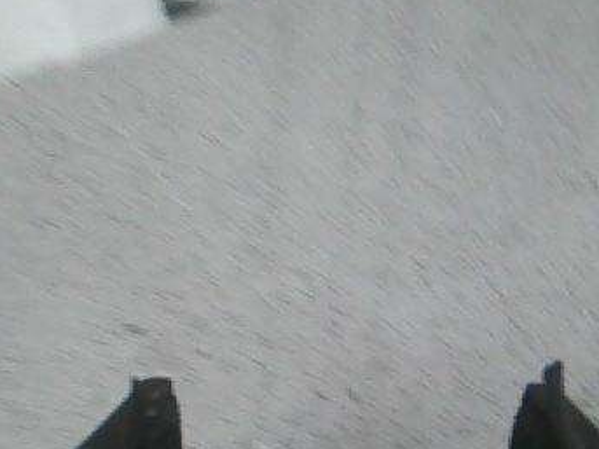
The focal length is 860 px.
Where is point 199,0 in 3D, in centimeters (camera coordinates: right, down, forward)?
(-5.9, -13.3, 51.5)

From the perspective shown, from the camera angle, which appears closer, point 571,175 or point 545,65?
point 571,175

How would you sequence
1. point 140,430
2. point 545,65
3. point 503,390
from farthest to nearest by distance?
point 545,65 → point 503,390 → point 140,430

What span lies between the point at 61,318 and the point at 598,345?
211 mm

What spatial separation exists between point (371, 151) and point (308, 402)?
137 mm

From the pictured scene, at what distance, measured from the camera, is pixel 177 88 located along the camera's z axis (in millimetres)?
433

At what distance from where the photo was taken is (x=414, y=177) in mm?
398

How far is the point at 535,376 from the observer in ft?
1.078

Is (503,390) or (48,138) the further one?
(48,138)

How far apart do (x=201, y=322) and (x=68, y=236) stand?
0.238 ft

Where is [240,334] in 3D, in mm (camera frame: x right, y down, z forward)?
(-23, 43, 339)

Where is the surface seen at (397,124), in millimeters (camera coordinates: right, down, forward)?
(48, -49, 421)

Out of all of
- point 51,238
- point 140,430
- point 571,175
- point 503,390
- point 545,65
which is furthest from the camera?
point 545,65

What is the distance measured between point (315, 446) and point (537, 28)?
280 mm

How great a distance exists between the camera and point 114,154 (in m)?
0.401

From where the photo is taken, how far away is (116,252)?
0.365 m

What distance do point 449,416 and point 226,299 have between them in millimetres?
100

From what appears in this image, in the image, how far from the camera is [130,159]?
400mm

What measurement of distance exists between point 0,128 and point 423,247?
0.204 meters

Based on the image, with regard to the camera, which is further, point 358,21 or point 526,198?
point 358,21

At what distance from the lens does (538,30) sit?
1.548ft

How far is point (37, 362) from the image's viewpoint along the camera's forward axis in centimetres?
33.0

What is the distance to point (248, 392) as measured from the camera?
323 millimetres
